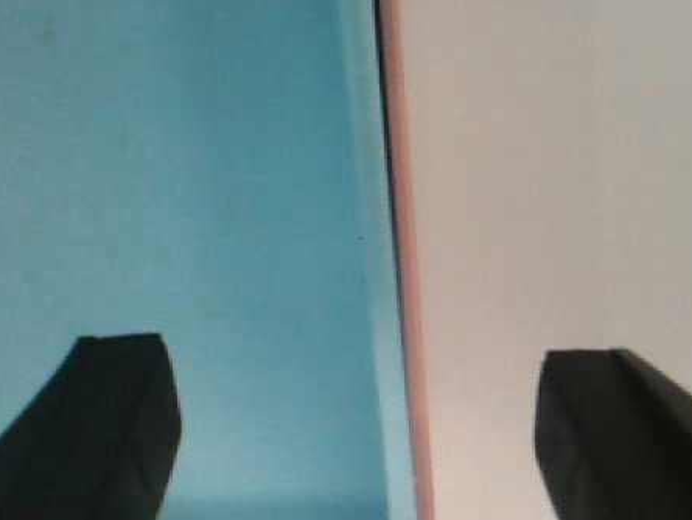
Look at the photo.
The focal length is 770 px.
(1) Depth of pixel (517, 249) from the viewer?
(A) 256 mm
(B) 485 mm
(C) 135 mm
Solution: A
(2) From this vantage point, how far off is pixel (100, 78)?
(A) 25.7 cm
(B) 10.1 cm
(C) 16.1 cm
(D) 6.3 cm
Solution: A
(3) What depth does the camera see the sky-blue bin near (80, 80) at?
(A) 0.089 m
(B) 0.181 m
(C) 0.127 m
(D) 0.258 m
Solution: D
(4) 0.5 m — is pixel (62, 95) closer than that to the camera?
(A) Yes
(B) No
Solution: A
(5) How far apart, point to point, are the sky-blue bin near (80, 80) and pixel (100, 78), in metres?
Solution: 0.007 m.
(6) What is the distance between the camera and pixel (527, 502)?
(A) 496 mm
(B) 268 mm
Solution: B
